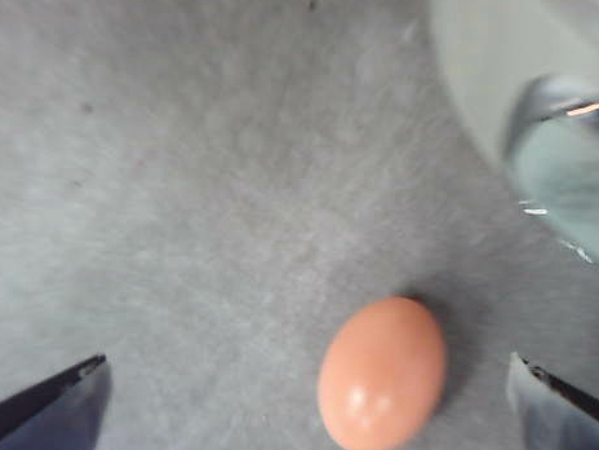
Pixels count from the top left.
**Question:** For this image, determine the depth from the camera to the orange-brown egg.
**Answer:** 20.4 centimeters.

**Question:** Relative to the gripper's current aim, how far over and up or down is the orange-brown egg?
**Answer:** Right: 2.2 centimeters, then down: 4.0 centimeters.

